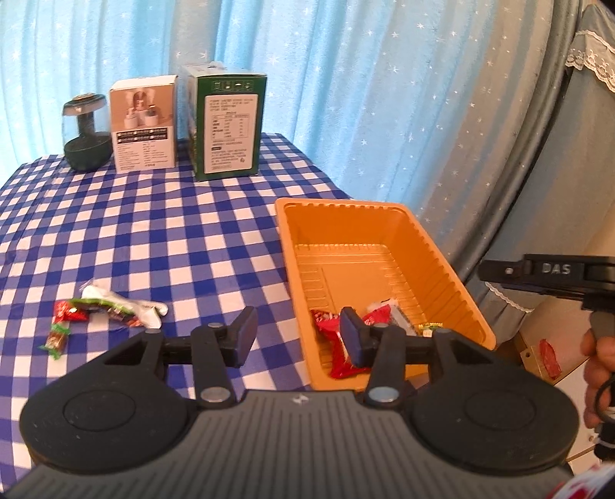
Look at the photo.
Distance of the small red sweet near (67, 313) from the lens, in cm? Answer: 23.9 cm
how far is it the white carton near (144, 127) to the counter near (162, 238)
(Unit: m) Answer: 0.257 m
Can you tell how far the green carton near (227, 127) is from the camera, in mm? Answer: 468 mm
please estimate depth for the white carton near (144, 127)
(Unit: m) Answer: 0.468 m
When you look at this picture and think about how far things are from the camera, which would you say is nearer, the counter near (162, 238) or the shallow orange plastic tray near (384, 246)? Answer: the counter
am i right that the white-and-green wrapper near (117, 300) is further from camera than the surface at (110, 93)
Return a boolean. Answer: false
